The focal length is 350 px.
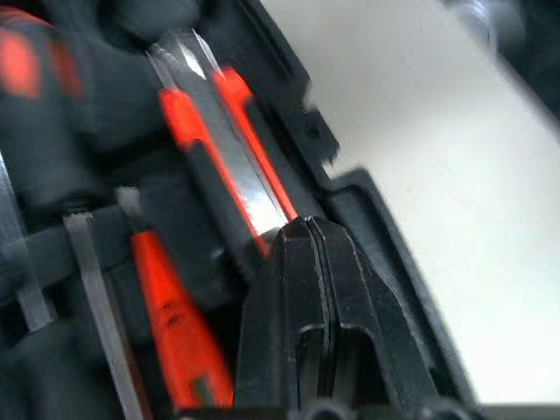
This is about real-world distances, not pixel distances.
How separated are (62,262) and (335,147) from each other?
0.100m

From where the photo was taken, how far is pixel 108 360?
11.0 cm

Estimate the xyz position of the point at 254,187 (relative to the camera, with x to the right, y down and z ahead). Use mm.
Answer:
(-9, -8, 114)

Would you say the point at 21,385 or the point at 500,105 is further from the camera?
the point at 500,105

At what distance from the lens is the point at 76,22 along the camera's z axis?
13.8cm

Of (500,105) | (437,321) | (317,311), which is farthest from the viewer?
(500,105)

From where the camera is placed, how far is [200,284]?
0.371 feet

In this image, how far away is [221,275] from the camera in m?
0.114

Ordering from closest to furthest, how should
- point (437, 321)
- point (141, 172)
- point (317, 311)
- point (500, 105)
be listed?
point (317, 311)
point (437, 321)
point (141, 172)
point (500, 105)

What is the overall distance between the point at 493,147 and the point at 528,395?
0.326 feet

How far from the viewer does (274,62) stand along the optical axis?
0.132 metres

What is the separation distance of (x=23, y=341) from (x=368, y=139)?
14.6cm

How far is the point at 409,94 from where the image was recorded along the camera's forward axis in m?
0.157

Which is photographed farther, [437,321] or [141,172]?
[141,172]

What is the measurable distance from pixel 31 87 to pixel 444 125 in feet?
0.548

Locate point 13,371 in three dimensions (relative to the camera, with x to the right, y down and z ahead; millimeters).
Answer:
(-84, 50, 107)

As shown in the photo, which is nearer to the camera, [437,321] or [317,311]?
[317,311]

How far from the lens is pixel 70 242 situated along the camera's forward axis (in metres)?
0.116

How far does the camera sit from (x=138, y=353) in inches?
4.47

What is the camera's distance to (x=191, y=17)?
0.145 metres

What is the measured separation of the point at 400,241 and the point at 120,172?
0.105 metres

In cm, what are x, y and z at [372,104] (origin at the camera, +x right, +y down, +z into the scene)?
(4.1, -4.8, 15.5)

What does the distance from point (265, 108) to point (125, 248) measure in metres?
0.070
